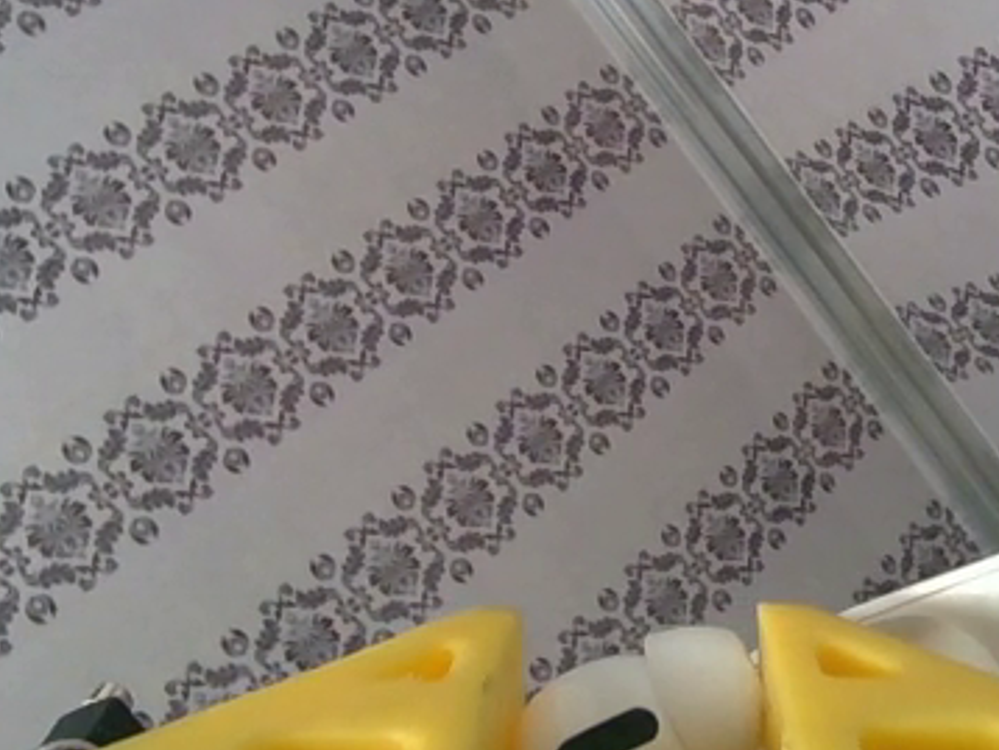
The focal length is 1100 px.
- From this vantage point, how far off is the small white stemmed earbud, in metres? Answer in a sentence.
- I'd estimate 0.086m.
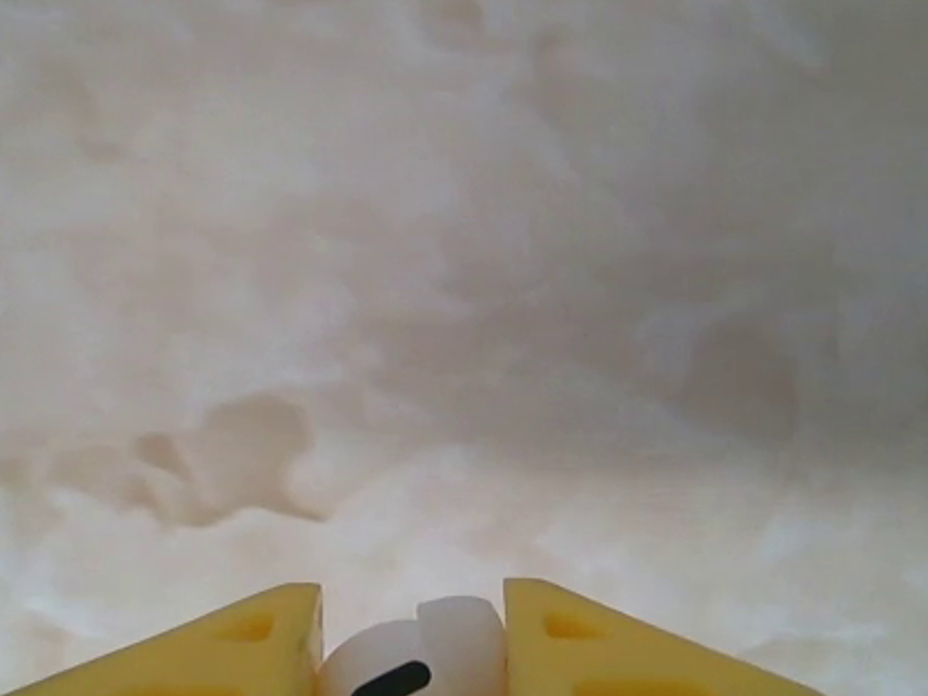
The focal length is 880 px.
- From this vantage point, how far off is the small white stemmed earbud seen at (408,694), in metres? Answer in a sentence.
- I'd estimate 0.086m.
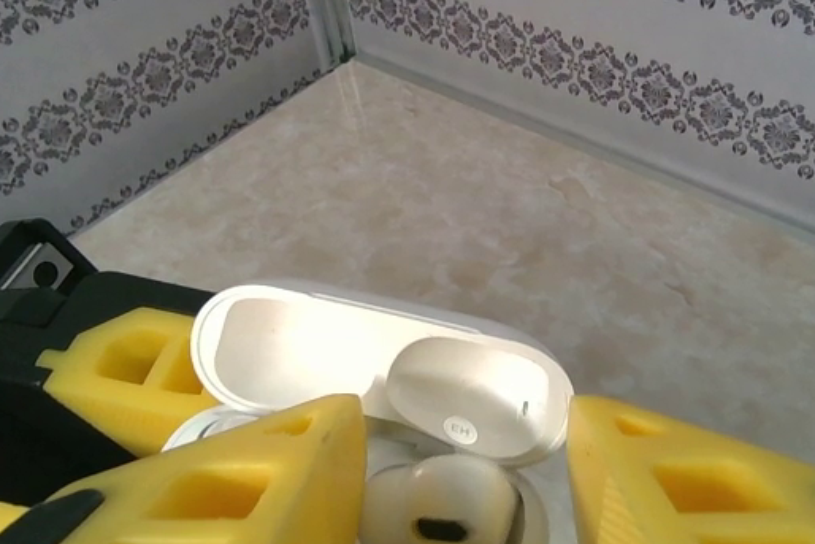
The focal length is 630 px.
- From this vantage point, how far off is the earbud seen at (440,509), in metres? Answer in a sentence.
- I'd estimate 0.086m.
